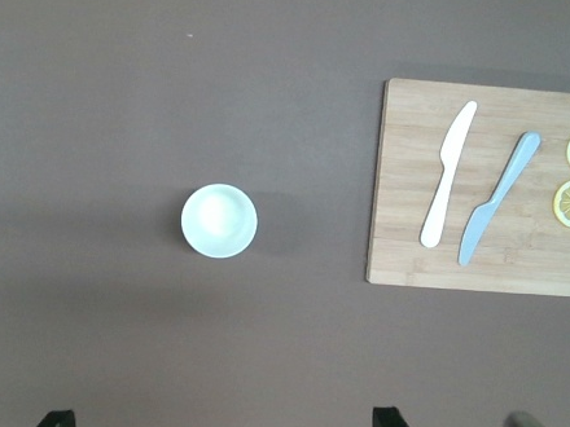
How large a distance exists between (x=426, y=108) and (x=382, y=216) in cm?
13.3

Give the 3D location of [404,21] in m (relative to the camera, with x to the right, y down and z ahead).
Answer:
(0.136, -0.219, 0.588)

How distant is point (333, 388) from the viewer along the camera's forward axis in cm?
61.6

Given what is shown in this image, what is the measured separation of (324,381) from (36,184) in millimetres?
418

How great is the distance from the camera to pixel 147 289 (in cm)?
58.8

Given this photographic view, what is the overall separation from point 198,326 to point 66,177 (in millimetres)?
235

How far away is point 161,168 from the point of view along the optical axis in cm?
57.9

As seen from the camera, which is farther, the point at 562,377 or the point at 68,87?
the point at 562,377

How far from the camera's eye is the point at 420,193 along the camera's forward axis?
1.935ft

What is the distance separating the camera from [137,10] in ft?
1.85

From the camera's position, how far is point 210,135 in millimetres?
581

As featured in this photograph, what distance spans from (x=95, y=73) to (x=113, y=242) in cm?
19.6

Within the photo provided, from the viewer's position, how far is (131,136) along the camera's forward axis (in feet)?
1.88

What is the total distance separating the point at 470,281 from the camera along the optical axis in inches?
23.78

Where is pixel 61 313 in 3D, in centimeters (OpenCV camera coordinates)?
(-26.9, 12.1, 58.2)

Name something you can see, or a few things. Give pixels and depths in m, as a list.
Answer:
- wooden cutting board [513,185]: 0.596 m
